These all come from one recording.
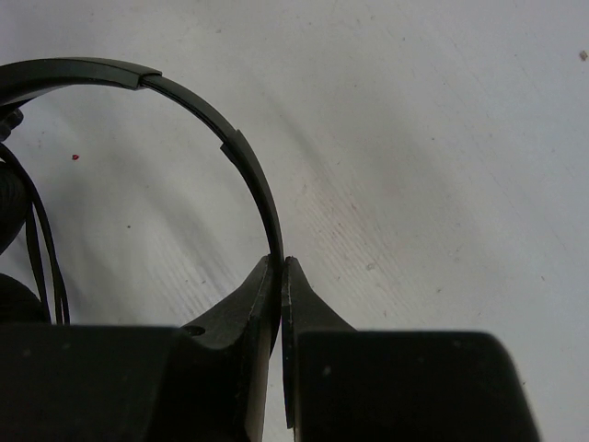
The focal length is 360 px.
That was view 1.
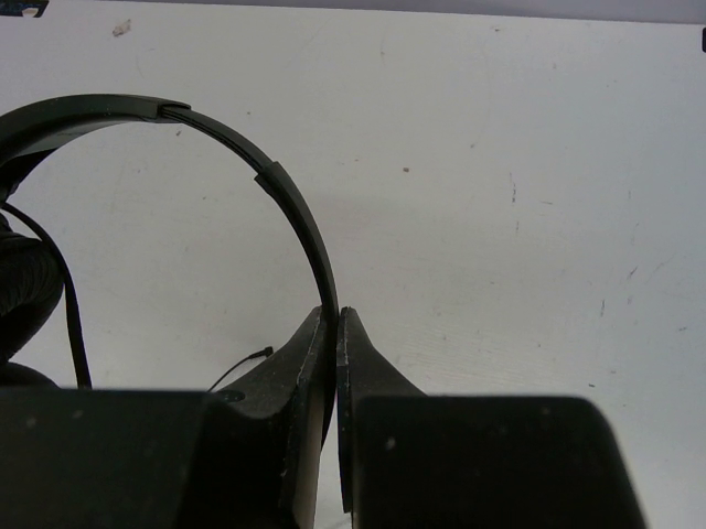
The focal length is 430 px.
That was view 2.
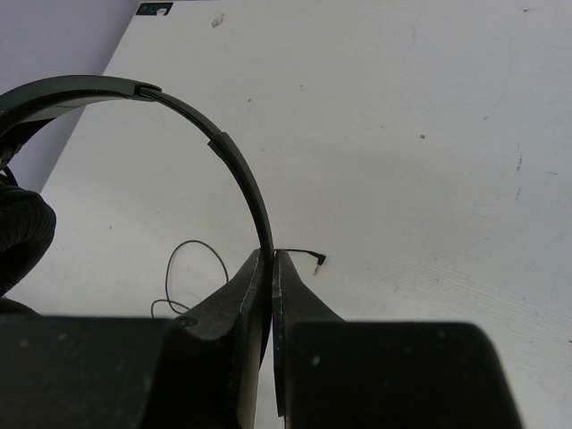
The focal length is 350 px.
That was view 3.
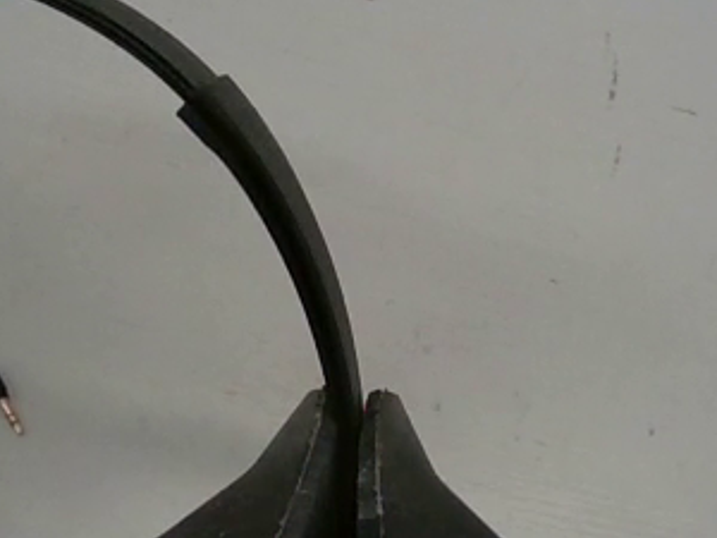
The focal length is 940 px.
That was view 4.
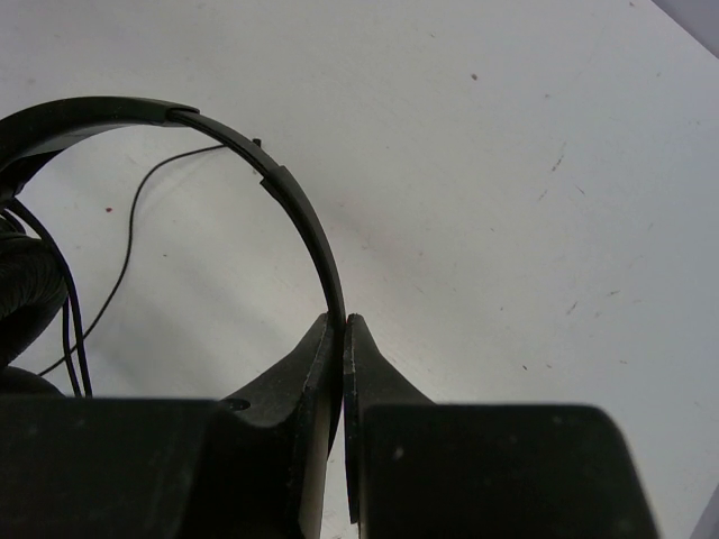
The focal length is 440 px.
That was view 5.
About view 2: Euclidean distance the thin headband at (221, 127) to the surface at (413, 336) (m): 0.314
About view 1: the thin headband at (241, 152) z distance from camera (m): 0.119
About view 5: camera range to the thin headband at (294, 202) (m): 0.121
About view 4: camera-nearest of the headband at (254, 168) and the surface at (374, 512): surface at (374, 512)
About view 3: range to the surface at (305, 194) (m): 0.485
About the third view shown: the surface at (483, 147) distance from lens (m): 0.410
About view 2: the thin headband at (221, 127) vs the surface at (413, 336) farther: surface at (413, 336)
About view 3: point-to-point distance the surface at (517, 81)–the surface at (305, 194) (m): 0.293
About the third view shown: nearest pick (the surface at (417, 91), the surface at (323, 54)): surface at (417, 91)
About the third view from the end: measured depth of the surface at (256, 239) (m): 0.495
